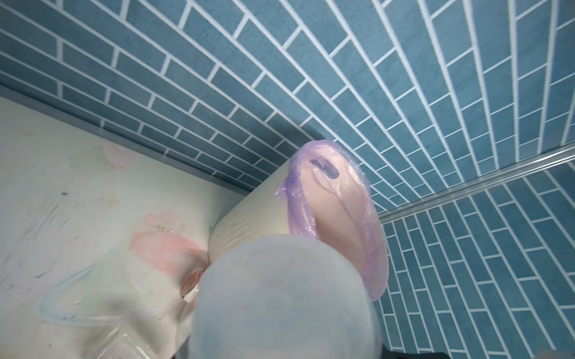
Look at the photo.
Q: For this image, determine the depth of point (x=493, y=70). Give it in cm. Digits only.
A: 35.0
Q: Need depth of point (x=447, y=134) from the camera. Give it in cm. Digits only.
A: 47.5
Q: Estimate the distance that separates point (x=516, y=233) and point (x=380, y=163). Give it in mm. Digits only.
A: 419
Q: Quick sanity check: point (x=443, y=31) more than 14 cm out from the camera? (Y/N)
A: Y.
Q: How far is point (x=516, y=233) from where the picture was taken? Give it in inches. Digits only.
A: 22.0
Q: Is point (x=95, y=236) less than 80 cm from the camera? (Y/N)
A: Y.
